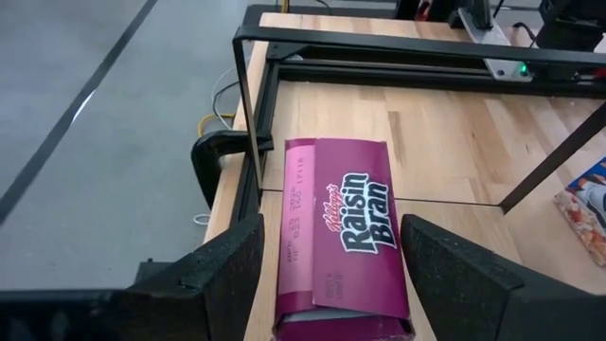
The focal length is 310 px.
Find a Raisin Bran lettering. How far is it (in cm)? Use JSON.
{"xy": [365, 231], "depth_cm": 9.2}
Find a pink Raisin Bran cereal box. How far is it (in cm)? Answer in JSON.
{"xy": [342, 302], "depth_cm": 8.1}
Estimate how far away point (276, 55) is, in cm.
40.5
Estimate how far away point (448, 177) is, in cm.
32.1
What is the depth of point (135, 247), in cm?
112.9
